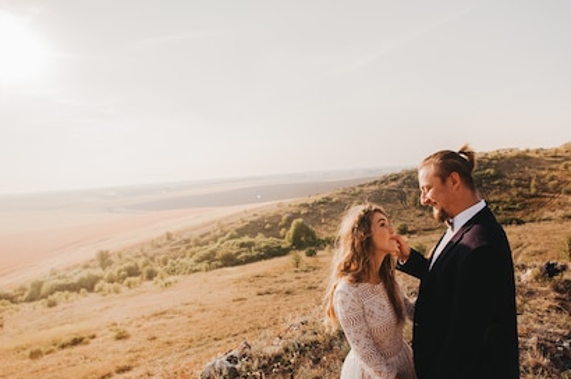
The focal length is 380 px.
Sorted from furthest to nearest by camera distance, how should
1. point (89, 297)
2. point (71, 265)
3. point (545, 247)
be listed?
point (71, 265)
point (89, 297)
point (545, 247)

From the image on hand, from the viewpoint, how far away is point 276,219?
43.1 meters

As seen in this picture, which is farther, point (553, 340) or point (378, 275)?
point (553, 340)

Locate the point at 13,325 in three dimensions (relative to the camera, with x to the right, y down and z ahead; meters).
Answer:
(-14.28, 7.35, 21.17)

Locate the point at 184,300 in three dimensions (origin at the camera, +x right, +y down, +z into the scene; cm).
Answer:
(-472, 536, 1820)

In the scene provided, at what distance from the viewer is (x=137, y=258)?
135 feet

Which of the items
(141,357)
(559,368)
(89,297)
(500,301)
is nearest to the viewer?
(500,301)

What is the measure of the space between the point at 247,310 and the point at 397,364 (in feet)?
41.1

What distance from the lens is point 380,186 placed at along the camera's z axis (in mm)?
47957

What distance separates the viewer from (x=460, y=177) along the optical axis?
7.71 feet

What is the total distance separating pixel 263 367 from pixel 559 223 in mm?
25448

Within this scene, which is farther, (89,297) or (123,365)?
(89,297)

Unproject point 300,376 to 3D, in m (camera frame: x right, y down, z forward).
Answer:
(0.25, 3.08, 5.92)

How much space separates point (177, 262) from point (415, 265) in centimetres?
3449

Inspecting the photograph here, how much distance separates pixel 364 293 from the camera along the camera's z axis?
2.40 metres

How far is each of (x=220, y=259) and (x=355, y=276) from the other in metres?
29.3

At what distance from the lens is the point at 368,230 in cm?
250

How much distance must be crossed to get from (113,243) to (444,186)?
6871cm

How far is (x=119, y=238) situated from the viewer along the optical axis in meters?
70.4

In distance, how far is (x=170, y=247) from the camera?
4561 centimetres

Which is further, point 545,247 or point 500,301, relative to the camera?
point 545,247

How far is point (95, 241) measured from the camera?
71.5 m

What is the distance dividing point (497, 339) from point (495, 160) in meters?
53.8
